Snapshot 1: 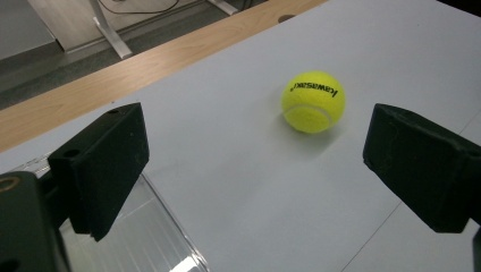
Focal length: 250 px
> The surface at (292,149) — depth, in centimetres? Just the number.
26.6
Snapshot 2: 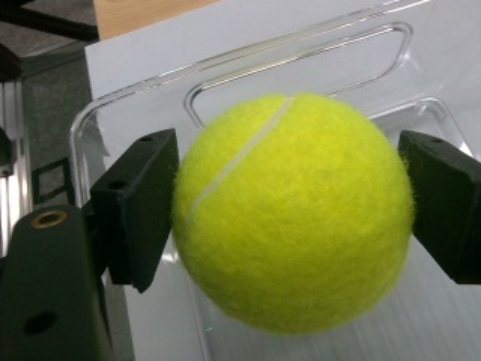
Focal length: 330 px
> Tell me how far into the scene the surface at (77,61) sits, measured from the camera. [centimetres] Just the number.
114.0
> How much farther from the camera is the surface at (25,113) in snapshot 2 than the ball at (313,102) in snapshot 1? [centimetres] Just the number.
86.5
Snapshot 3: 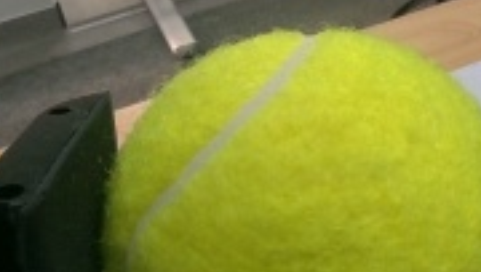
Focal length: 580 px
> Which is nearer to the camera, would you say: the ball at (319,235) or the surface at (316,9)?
ball at (319,235)
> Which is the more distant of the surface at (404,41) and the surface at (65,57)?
surface at (65,57)
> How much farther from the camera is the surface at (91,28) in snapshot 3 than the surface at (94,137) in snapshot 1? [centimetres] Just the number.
169.4
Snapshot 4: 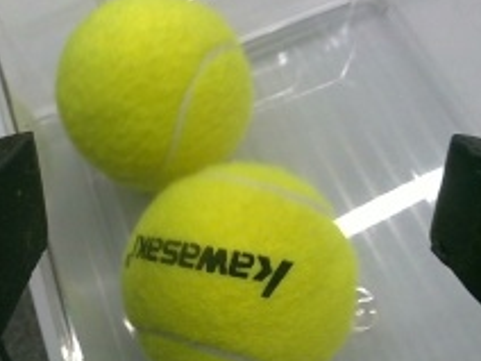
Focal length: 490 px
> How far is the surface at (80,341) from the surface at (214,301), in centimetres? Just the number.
7.4
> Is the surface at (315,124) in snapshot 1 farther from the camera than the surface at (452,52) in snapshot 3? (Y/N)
N
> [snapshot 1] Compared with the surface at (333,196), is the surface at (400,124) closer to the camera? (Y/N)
Y
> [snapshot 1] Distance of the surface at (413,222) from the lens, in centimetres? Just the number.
22.3
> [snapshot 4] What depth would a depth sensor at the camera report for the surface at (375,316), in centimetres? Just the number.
17.0
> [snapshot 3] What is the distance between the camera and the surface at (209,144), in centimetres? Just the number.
8.3
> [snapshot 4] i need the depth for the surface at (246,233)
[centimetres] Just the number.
12.4
